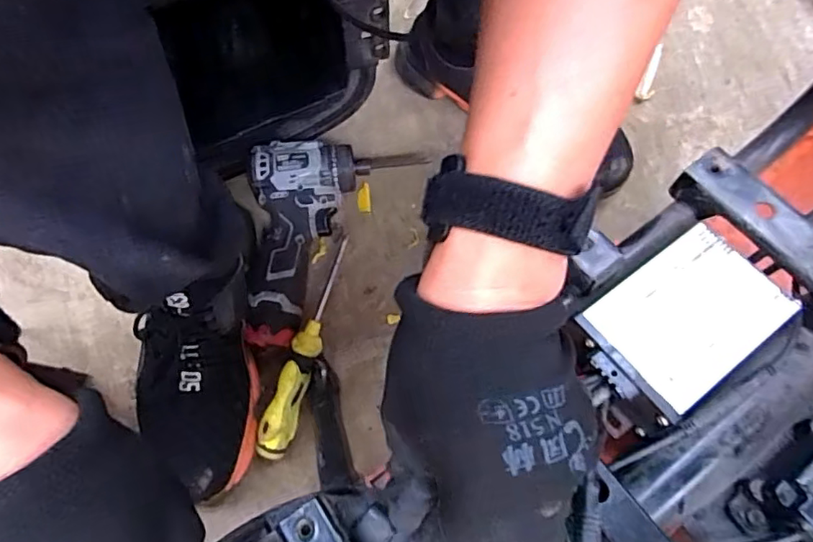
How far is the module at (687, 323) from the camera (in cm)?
30.1
